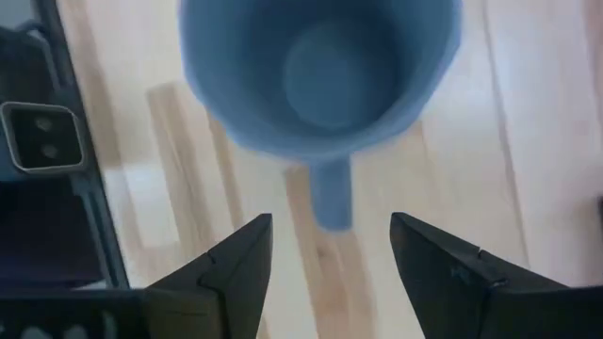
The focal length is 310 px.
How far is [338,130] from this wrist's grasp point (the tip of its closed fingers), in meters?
0.085

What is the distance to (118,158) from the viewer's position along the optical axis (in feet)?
0.743

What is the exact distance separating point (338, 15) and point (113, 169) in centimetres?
19.3

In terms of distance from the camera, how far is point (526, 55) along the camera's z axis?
0.163 metres

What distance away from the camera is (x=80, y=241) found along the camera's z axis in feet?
0.783

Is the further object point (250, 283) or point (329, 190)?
point (329, 190)

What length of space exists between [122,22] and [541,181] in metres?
0.287

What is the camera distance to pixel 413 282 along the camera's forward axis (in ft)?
0.292

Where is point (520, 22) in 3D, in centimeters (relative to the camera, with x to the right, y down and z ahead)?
(11.7, -8.0, 16.2)

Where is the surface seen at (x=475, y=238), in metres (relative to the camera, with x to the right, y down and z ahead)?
(0.101, 0.039, 0.177)

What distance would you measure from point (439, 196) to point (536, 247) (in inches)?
2.33

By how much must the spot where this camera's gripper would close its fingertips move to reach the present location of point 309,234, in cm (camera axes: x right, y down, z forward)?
(-0.6, 2.3, 9.0)

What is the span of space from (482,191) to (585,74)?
0.255ft

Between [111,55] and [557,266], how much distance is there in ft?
1.038

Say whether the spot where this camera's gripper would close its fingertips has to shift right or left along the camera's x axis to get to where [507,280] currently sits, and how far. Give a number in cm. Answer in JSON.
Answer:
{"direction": "right", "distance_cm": 3.0}

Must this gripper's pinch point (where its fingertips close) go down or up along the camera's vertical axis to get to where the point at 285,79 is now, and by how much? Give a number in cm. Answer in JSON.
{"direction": "up", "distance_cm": 7.5}

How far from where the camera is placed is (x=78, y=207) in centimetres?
23.4

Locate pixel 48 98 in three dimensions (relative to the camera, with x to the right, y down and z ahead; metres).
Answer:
(-0.181, -0.052, 0.216)

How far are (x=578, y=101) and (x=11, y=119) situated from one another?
0.322 meters

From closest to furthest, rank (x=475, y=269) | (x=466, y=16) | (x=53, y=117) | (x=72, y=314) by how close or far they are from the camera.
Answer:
1. (x=72, y=314)
2. (x=475, y=269)
3. (x=466, y=16)
4. (x=53, y=117)

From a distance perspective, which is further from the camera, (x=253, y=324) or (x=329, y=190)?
(x=329, y=190)

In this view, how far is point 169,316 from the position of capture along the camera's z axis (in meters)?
0.041

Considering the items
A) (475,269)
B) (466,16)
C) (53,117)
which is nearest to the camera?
(475,269)

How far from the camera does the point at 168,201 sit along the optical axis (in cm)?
22.0

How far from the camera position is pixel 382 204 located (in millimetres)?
187

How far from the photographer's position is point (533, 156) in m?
0.167

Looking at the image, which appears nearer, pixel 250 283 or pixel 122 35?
pixel 250 283
